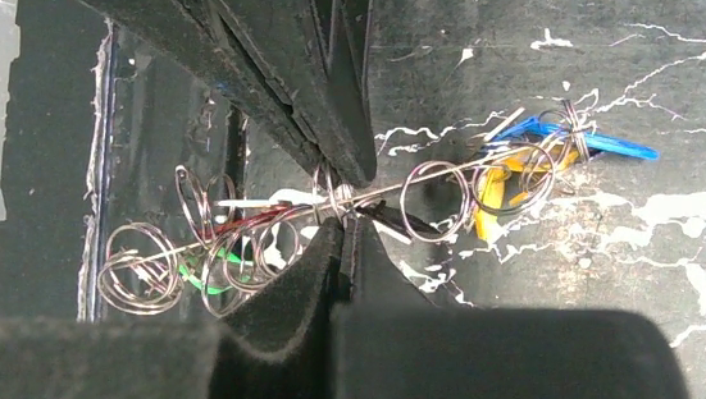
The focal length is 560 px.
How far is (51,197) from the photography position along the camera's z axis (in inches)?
10.69

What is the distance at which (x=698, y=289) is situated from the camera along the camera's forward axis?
0.209 meters

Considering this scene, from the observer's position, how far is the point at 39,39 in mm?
276

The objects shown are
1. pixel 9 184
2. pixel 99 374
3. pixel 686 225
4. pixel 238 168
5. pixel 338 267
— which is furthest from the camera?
pixel 9 184

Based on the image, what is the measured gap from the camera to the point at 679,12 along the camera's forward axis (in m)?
0.212

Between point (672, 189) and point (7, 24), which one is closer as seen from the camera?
point (672, 189)

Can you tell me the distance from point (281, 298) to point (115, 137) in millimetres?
208

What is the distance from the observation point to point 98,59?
0.879 ft

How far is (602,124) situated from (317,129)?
0.141 meters

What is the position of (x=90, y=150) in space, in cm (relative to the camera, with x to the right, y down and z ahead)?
(-12.5, -2.4, 26.7)

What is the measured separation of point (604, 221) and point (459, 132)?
0.223 feet

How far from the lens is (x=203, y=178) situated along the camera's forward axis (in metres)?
0.259

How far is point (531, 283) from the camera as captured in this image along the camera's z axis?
0.223m

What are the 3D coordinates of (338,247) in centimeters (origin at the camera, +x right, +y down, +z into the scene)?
(-0.3, 1.0, 11.8)

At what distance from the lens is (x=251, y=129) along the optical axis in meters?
0.252

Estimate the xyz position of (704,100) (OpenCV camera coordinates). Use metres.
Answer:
(0.139, -0.039, 0.210)

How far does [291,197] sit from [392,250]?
1.98 inches

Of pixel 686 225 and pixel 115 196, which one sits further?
pixel 115 196

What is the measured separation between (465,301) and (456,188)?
0.152ft

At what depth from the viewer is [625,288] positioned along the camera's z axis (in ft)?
0.706

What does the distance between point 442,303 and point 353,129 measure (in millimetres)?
117

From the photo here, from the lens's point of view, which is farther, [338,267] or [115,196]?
[115,196]

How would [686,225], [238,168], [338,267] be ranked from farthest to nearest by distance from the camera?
[238,168]
[686,225]
[338,267]
